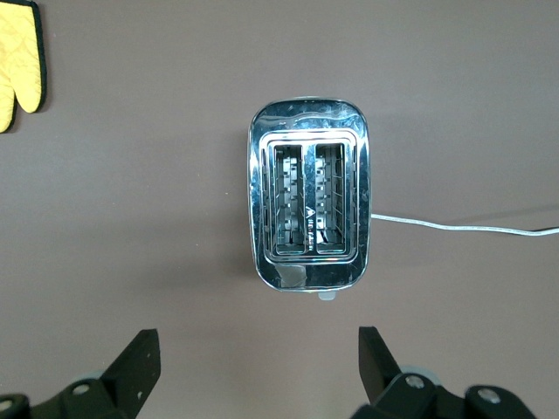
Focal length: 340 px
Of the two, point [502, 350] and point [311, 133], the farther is point [502, 350].
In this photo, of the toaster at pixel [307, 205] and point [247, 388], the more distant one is point [247, 388].
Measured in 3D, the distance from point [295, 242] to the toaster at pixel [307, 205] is 6 centimeters.
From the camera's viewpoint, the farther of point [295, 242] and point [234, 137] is point [234, 137].
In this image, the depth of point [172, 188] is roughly 62 centimeters.
